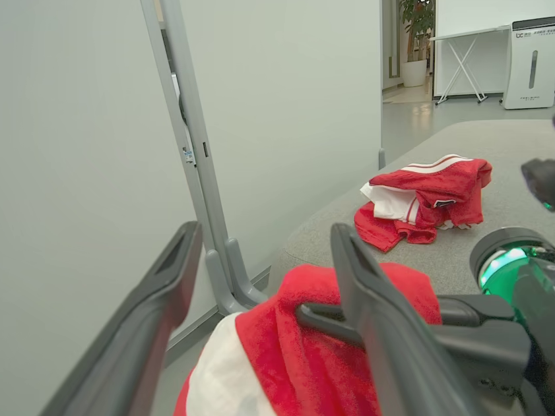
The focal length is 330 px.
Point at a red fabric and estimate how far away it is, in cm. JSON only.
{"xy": [313, 370], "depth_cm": 11.9}
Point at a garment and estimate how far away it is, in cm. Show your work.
Pixel: (424, 197)
Opposite edges: (415, 163), (434, 239)
Span in pixels = √((434 - 415)² + (239 - 163)²) = 78 px
Physical span ≈ 11.2 cm
Depth = focal length × physical span / span in pixels = 330 × 11.2 / 78 = 47.4 cm
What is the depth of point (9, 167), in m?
0.467
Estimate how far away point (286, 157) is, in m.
0.923
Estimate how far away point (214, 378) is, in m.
0.127
